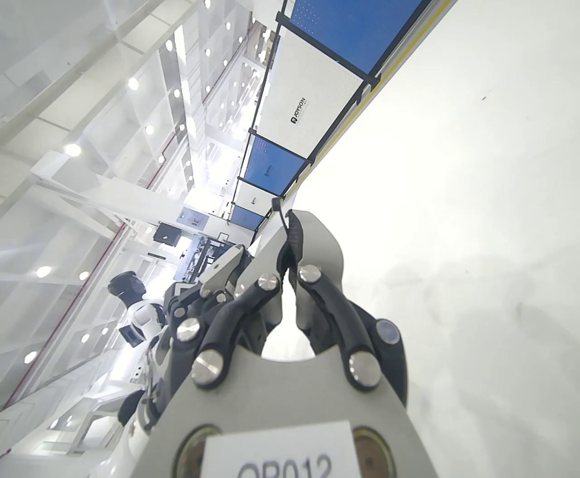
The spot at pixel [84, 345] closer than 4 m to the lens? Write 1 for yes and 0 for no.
0

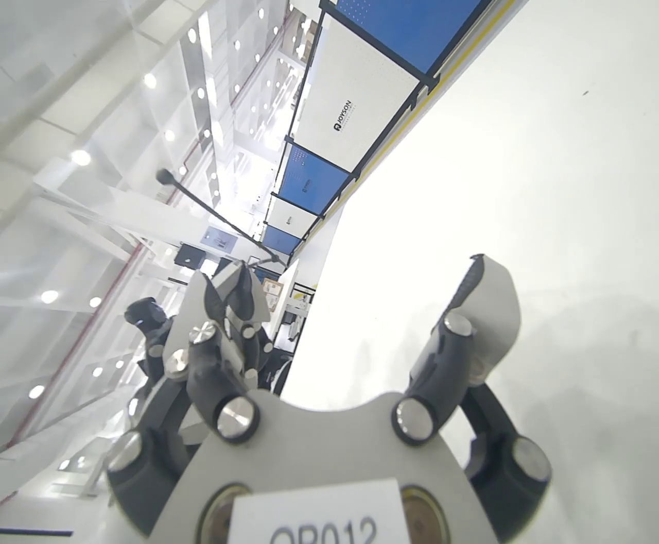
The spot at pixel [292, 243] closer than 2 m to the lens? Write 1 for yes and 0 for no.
0

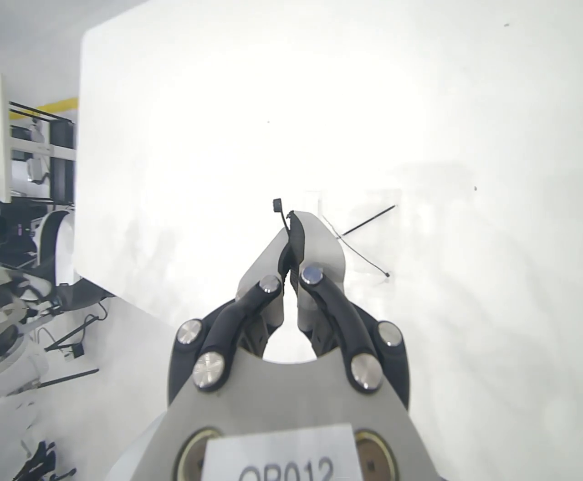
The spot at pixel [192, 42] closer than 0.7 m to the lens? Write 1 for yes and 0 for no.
1

